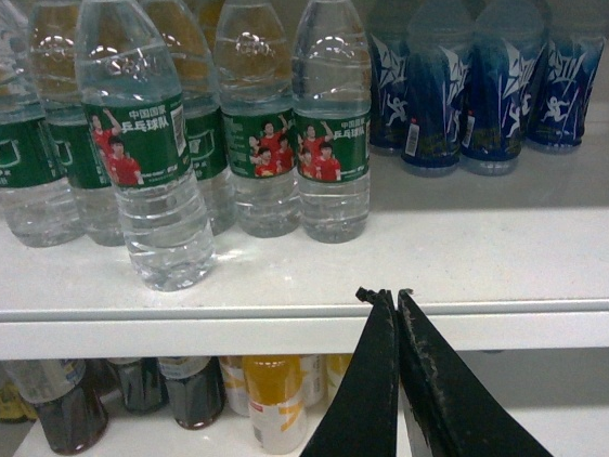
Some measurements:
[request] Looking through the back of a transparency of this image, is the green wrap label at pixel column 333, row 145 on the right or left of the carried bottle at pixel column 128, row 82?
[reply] Left
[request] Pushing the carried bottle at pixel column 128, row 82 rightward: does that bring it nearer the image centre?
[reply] Yes
